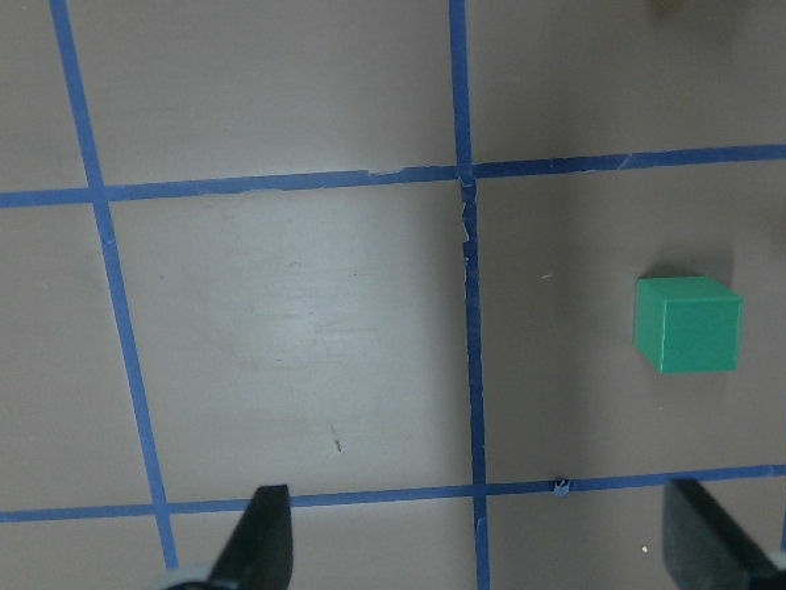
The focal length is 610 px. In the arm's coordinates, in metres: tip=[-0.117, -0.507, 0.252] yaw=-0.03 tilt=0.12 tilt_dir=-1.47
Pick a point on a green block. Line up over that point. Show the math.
Green block: at (685, 324)
Where the gripper would land: (439, 273)
Offset right in the picture: about 0.148 m
Offset up in the picture: about -0.026 m
Picture right, in the arm's axes = (cos(yaw), sin(yaw)) = (cos(-0.03), sin(-0.03)) = (1.000, -0.030)
Picture up, in the arm's axes = (-sin(yaw), cos(yaw)) = (0.030, 1.000)
Move = offset right * picture right + offset up * picture up = 0.148 * (1.000, -0.030) + (-0.026) * (0.030, 1.000) = (0.147, -0.030) m
Goal = tip + move = (-0.117, -0.507) + (0.147, -0.030) = (0.030, -0.537) m
Length of the move = sqrt(0.147^2 + (-0.030)^2) = 0.150 m
Lined up already (within 0.02 m)? 0.150 >= 0.02, so no
